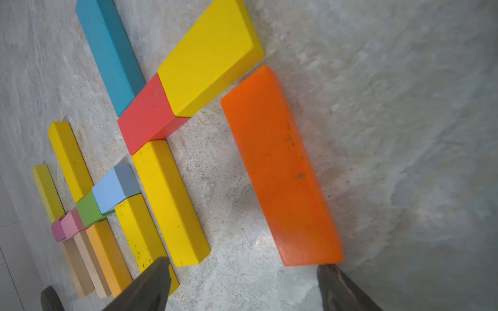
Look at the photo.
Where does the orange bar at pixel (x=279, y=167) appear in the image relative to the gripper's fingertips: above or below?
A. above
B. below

A

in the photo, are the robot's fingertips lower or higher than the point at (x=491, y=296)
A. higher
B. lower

A

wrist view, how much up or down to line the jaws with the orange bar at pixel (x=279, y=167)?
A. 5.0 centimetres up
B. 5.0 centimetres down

A

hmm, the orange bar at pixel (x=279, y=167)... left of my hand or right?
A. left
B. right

B

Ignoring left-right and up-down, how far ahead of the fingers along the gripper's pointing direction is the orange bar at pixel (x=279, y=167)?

1.0 centimetres

